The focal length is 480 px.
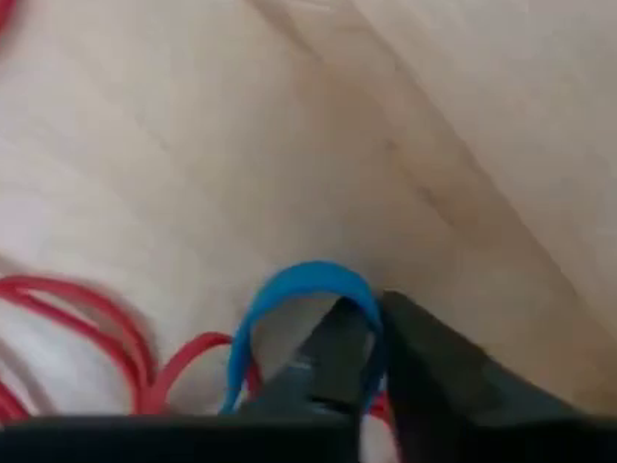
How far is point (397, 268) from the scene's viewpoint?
108mm

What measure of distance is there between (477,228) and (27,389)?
0.399 ft

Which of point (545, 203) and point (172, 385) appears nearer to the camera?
point (545, 203)

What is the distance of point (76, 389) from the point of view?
0.129 metres

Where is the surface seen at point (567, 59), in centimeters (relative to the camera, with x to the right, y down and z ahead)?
(5.1, -3.4, 9.1)

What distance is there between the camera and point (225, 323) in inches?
4.62

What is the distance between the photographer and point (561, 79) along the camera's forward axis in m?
0.092

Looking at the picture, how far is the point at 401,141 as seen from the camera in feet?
0.325

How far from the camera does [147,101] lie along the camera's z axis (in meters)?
0.102

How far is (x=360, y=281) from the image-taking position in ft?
0.348

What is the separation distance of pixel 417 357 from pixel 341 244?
1.43 inches

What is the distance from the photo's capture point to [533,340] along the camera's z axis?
11.0cm

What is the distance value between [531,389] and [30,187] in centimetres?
10.9

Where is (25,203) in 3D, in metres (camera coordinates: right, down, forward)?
(-0.064, -0.006, 0.112)

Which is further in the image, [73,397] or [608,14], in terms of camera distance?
[73,397]

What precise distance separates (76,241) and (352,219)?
64mm

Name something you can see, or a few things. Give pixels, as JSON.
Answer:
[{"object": "blue band", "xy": [299, 303]}]
